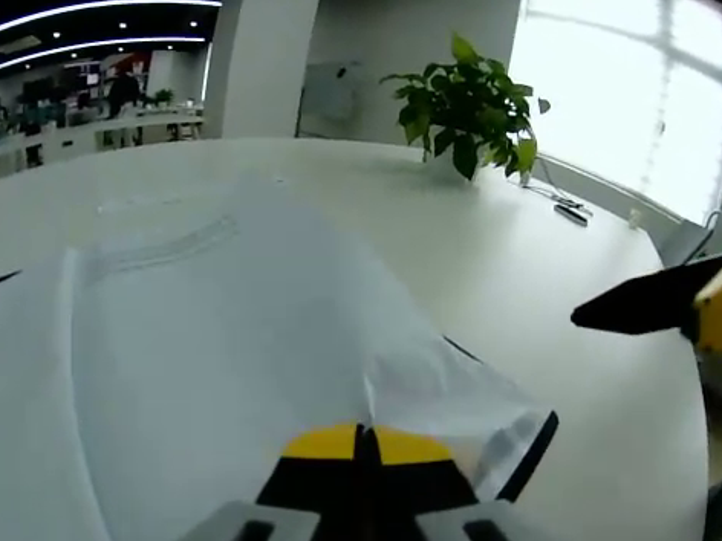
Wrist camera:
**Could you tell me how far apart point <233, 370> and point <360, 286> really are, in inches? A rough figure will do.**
Approximately 4 inches.

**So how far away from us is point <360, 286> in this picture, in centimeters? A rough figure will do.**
It's about 22 centimeters away.

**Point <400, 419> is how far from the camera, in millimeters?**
118 millimeters or so.

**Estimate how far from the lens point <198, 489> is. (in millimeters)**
The depth is 80 millimeters.

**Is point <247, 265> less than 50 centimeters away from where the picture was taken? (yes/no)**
Yes

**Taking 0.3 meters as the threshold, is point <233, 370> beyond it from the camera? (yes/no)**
No

